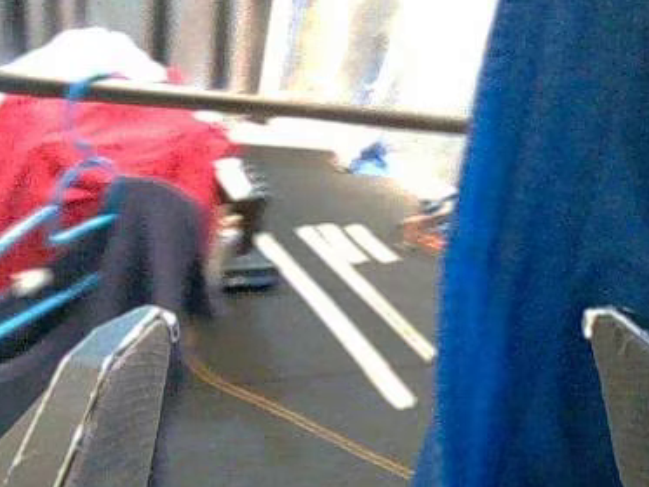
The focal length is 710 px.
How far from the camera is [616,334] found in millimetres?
103

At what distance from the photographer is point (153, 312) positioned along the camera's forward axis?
10.5 cm

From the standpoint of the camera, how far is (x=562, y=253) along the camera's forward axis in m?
0.133

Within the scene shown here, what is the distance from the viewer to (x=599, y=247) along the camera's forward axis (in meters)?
0.131

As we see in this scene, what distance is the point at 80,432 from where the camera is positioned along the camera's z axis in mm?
77

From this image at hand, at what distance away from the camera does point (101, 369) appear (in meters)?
0.086

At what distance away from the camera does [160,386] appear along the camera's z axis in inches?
4.08

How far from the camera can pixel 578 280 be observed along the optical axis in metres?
0.133

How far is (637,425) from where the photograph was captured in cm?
9.6

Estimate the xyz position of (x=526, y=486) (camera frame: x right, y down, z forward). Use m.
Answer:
(0.038, 0.046, 0.132)
